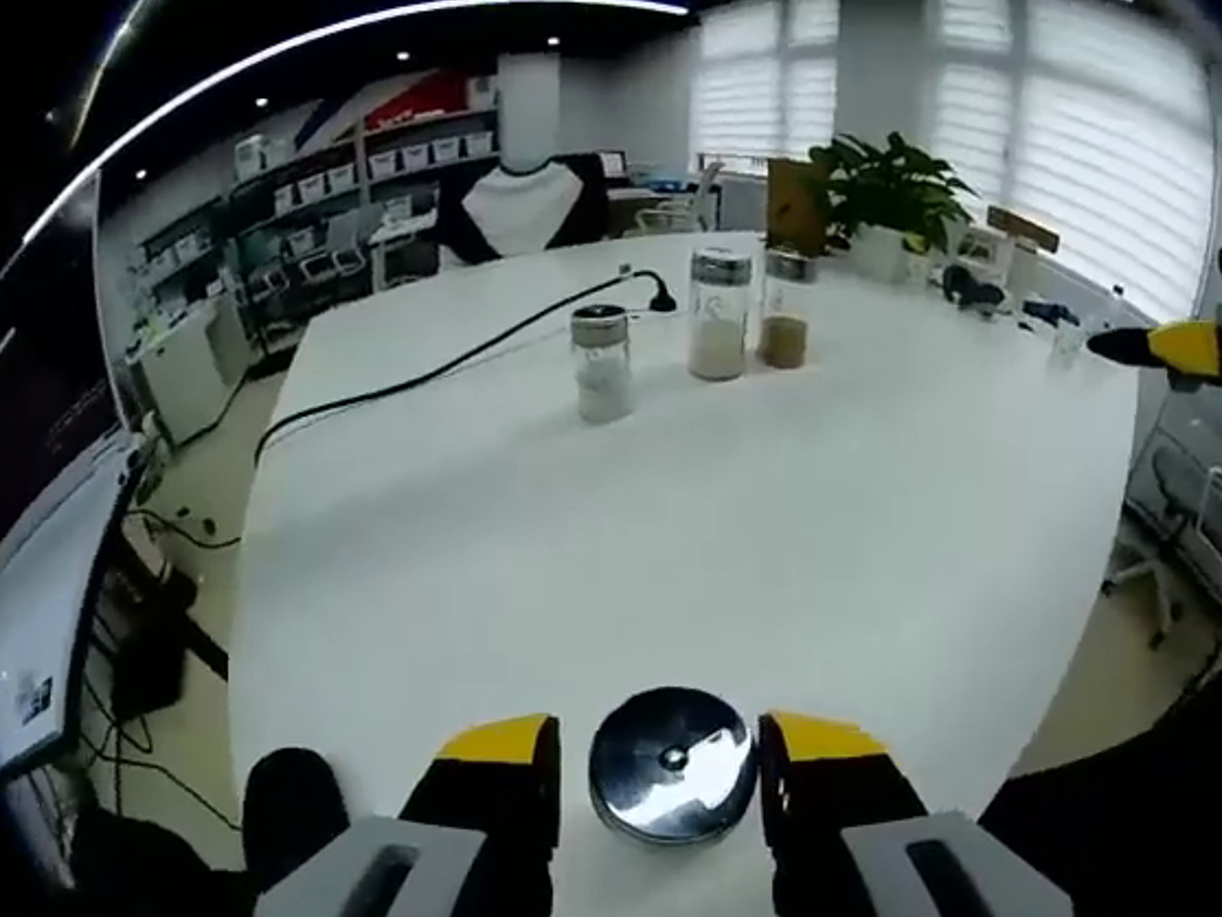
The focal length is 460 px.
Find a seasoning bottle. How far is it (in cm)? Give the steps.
Position in the image: (602, 360)
Opposite edges: (576, 365), (629, 363)
Span in the image = sqrt((629 - 576)^2 + (365 - 363)^2) = 53 px
Physical span ≈ 4.2 cm
Distance = focal length * physical span / span in the image = 460 * 4.2 / 53 = 36.5 cm
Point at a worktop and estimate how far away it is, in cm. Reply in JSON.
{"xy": [826, 542], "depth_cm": 28.1}
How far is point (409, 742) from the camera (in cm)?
17.7
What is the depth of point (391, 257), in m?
2.892
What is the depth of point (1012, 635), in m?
0.222
